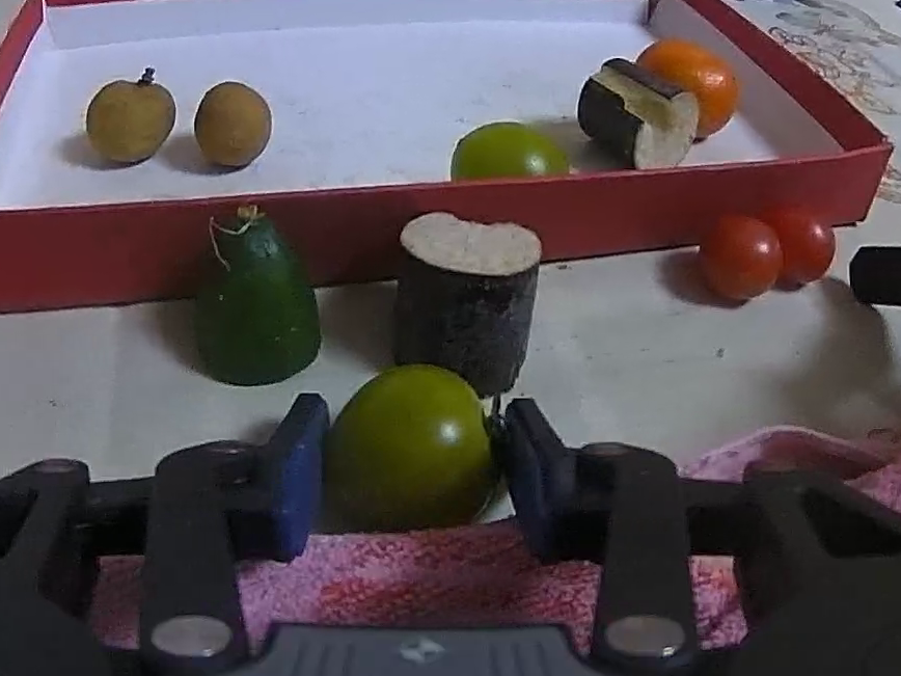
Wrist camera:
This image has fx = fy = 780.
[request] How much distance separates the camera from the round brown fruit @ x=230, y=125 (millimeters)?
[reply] Around 234 millimeters
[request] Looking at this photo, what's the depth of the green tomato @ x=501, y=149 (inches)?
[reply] Around 8.5 inches
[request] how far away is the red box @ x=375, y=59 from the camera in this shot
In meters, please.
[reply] Around 0.325 meters
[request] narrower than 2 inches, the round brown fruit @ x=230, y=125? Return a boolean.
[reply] True
